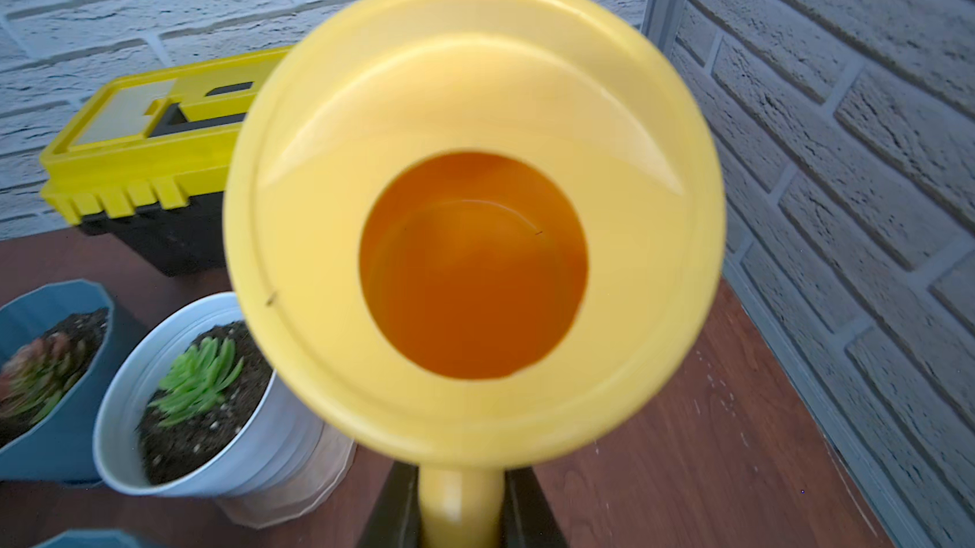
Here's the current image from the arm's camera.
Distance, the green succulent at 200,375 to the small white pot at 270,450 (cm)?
7.8 centimeters
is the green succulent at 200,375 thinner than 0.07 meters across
Yes
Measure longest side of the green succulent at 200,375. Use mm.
67 millimeters
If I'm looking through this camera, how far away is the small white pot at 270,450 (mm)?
258 millimeters
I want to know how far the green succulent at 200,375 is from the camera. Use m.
0.284 meters
